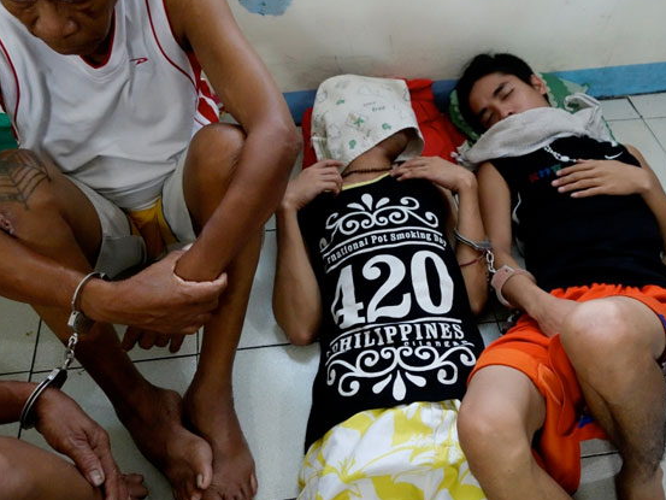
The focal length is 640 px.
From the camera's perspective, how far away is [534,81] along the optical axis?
66.2 inches

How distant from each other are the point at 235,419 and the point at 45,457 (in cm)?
42

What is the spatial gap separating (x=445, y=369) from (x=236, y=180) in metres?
0.52

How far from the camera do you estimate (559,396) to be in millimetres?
1129

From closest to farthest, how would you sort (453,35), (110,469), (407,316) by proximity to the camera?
(110,469) → (407,316) → (453,35)

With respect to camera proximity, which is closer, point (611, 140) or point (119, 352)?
point (119, 352)

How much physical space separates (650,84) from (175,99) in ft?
5.09

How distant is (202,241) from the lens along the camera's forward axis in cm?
105

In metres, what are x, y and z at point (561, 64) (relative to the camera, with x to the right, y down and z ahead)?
(0.71, -0.57, 1.93)

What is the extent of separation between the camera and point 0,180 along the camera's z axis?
1.02 m

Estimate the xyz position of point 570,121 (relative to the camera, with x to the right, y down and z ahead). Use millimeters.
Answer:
(585, -318, 1539)

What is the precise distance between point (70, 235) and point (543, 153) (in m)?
1.06

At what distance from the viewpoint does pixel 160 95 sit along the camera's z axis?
1.25 metres

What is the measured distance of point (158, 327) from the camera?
1096 mm

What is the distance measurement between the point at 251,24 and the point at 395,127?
0.52 meters

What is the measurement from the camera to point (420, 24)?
5.79 ft

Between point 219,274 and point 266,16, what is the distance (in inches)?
35.6

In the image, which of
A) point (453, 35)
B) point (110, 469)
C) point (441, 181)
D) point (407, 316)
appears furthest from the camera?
point (453, 35)

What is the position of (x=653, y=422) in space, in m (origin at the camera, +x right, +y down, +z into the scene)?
(0.55, 0.30, 1.08)

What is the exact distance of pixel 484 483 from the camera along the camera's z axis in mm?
1033

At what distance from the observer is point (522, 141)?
60.6 inches

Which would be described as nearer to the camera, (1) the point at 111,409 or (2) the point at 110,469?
(2) the point at 110,469

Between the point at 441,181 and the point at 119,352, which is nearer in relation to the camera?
the point at 119,352
